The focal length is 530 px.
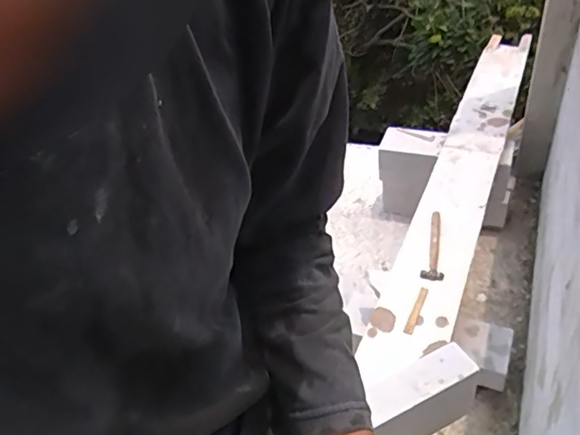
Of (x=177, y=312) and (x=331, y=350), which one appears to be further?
(x=331, y=350)

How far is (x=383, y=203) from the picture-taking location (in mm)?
2682

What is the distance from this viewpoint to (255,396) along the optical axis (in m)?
0.381

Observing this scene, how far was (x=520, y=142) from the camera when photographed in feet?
8.577

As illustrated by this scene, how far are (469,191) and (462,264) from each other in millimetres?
331

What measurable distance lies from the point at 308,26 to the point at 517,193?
2646mm

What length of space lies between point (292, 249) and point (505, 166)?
84.81 inches

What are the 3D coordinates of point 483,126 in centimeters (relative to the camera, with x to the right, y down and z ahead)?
(83.6, -39.1, 231.2)

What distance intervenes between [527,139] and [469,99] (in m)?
0.386

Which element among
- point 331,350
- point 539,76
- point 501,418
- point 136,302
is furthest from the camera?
point 539,76

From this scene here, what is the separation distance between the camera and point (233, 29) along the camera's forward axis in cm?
24.9

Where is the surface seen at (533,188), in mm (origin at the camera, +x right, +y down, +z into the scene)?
(1175, -138, 2579)

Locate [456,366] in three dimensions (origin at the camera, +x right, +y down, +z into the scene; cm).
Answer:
(39.9, 35.8, 128.1)

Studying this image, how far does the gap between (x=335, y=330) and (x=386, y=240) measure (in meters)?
2.222

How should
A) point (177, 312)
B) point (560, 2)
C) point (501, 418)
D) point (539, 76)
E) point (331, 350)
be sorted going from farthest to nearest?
point (539, 76)
point (560, 2)
point (501, 418)
point (331, 350)
point (177, 312)

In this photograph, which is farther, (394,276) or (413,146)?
(413,146)

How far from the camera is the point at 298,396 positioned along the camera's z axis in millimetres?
382

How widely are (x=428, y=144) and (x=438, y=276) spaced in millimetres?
781

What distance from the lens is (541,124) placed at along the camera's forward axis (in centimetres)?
247.5

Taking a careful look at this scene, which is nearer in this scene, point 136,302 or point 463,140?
point 136,302

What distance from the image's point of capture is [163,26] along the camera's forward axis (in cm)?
21.1

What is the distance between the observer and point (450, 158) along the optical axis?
2.206m

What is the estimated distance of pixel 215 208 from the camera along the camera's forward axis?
268 mm
